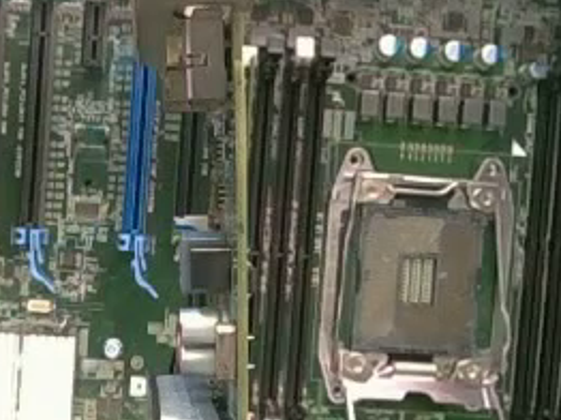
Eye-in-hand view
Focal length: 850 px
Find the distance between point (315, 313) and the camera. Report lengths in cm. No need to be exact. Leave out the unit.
35
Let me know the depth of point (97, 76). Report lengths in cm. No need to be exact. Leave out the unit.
33
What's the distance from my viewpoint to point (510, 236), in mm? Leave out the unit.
361
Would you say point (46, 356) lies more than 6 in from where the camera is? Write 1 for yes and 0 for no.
1
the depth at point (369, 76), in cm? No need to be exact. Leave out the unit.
35
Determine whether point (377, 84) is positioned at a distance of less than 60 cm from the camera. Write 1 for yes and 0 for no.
1
